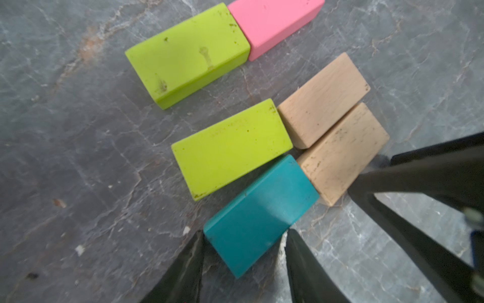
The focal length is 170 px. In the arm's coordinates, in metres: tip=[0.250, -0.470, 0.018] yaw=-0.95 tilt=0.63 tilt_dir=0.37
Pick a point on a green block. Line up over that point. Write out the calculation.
Green block: at (199, 49)
Where the gripper would land: (244, 242)
Error right in the image: about -0.028 m
Error up in the image: about 0.099 m
Image right, in the arm's axes = (cos(yaw), sin(yaw)) = (cos(-0.95), sin(-0.95)) = (0.582, -0.813)
Image up, in the arm's axes = (-sin(yaw), cos(yaw)) = (0.813, 0.582)
Move = error right * image right + error up * image up = -0.028 * (0.582, -0.813) + 0.099 * (0.813, 0.582) = (0.064, 0.080) m
New position = tip + move = (0.250, -0.470) + (0.064, 0.080) = (0.314, -0.390) m
Distance to move = sqrt(0.064^2 + 0.080^2) = 0.102 m
Lined up already (within 0.02 m)? 0.102 >= 0.02, so no
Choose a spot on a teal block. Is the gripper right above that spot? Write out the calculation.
Teal block: at (247, 226)
Where the gripper would land: (244, 242)
Error right in the image: about 0.000 m
Error up in the image: about 0.011 m
Image right, in the arm's axes = (cos(yaw), sin(yaw)) = (cos(-0.95), sin(-0.95)) = (0.582, -0.813)
Image up, in the arm's axes = (-sin(yaw), cos(yaw)) = (0.813, 0.582)
Move = error right * image right + error up * image up = 0.000 * (0.582, -0.813) + 0.011 * (0.813, 0.582) = (0.009, 0.006) m
New position = tip + move = (0.250, -0.470) + (0.009, 0.006) = (0.259, -0.464) m
Distance to move = sqrt(0.009^2 + 0.006^2) = 0.011 m
Lined up (within 0.02 m)? 0.011 < 0.02, so yes
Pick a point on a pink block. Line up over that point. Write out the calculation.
Pink block: at (269, 20)
Where the gripper would land: (244, 242)
Error right in the image: about 0.013 m
Error up in the image: about 0.121 m
Image right, in the arm's axes = (cos(yaw), sin(yaw)) = (cos(-0.95), sin(-0.95)) = (0.582, -0.813)
Image up, in the arm's axes = (-sin(yaw), cos(yaw)) = (0.813, 0.582)
Move = error right * image right + error up * image up = 0.013 * (0.582, -0.813) + 0.121 * (0.813, 0.582) = (0.106, 0.060) m
New position = tip + move = (0.250, -0.470) + (0.106, 0.060) = (0.356, -0.410) m
Distance to move = sqrt(0.106^2 + 0.060^2) = 0.122 m
Lined up already (within 0.02 m)? 0.122 >= 0.02, so no
